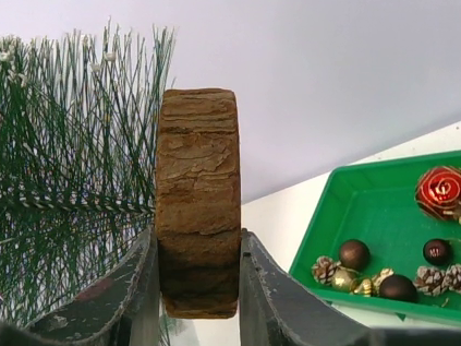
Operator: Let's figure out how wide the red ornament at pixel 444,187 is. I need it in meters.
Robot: 0.060 meters
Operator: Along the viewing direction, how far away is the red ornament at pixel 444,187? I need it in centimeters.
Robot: 56.9 centimeters
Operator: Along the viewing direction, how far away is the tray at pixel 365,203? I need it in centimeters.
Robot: 74.6 centimeters
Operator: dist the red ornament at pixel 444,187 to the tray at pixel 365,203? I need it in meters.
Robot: 0.185 meters
